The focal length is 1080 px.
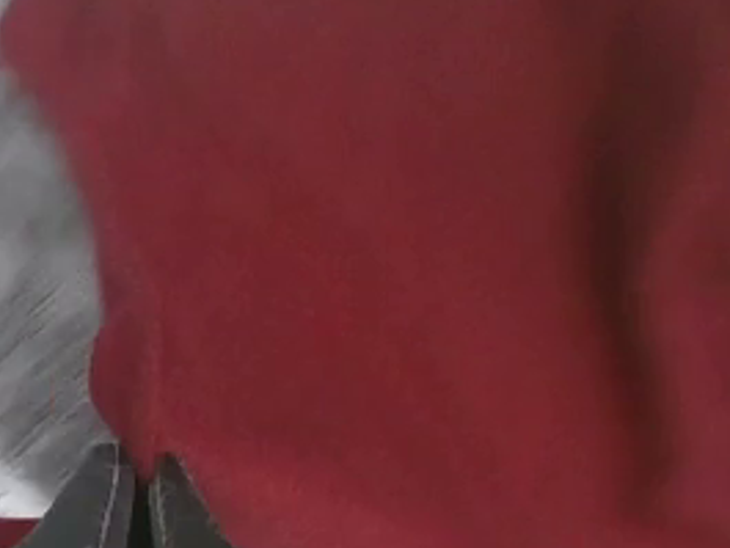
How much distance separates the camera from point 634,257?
0.875ft

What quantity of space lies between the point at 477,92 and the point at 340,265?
0.152 feet

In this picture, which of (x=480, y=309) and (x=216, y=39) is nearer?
(x=216, y=39)

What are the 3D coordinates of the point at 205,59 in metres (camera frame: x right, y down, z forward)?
(-0.032, -0.043, 0.216)

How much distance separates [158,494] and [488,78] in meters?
0.142

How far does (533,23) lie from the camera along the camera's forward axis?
240 millimetres

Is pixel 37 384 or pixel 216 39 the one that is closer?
pixel 216 39

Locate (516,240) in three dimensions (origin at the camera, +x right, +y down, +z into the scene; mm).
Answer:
(31, -7, 244)

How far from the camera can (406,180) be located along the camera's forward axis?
23.0 cm

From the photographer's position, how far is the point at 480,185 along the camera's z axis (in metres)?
0.238

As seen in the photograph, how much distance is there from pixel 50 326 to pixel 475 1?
11.4 cm

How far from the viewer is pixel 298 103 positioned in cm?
22.0

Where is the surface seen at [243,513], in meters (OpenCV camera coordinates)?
(-0.025, 0.051, 0.227)

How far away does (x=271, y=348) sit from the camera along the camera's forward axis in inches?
8.67

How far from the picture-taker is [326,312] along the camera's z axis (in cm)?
22.5

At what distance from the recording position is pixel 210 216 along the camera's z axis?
0.703 ft

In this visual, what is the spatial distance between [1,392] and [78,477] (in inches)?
4.73

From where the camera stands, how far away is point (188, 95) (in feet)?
0.705

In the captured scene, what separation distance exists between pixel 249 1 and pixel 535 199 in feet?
0.249
